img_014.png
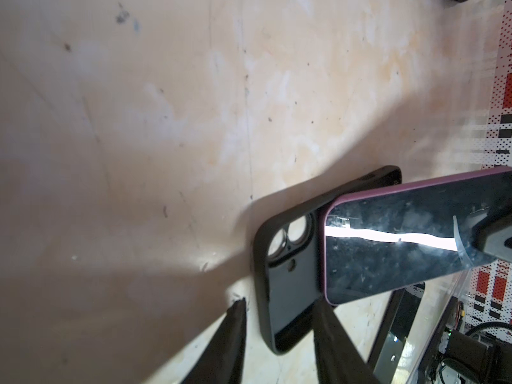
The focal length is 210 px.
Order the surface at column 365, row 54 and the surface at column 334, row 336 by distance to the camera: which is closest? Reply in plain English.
The surface at column 334, row 336 is the nearer one.
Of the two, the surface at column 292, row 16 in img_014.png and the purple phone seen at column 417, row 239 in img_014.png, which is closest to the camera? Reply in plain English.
Should be the surface at column 292, row 16 in img_014.png.
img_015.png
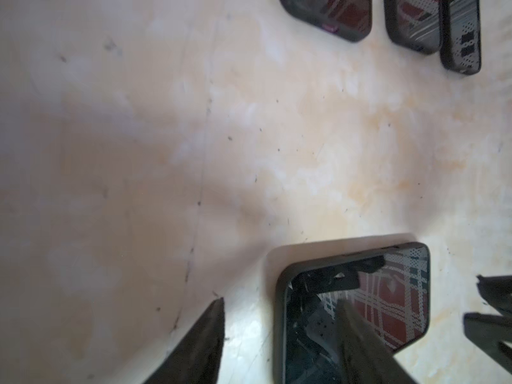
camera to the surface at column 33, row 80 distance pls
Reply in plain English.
Depth: 3.5 inches.
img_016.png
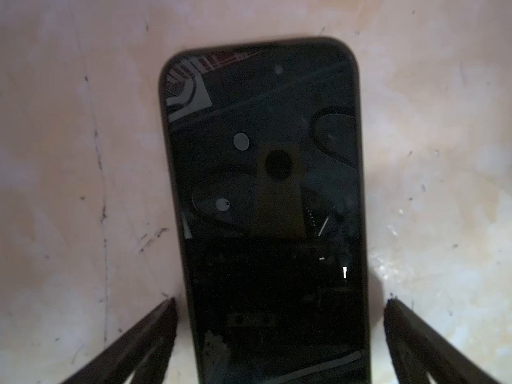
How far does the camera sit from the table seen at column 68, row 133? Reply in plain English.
It's about 3.9 inches away.
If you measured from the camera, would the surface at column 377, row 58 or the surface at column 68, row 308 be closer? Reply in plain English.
the surface at column 377, row 58
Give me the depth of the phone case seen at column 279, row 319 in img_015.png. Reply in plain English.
It's roughly 4.7 inches from the lens.
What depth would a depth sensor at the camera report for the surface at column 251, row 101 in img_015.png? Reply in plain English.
The depth is 4.7 inches.
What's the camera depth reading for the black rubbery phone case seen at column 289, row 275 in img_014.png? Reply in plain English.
About 4.7 inches from the camera.
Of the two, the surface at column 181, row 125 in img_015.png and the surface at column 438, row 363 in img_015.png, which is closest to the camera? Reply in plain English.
The surface at column 181, row 125 in img_015.png is the nearer one.
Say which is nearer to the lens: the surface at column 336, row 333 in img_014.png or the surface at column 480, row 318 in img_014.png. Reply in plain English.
The nearer one is the surface at column 336, row 333 in img_014.png.
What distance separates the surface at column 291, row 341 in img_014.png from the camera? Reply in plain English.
Somewhere near 4.8 inches.
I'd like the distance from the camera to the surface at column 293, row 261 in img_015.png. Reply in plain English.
Depth: 5.1 inches.
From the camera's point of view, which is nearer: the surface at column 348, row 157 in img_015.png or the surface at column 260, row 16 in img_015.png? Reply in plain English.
The surface at column 260, row 16 in img_015.png, by the look of it.
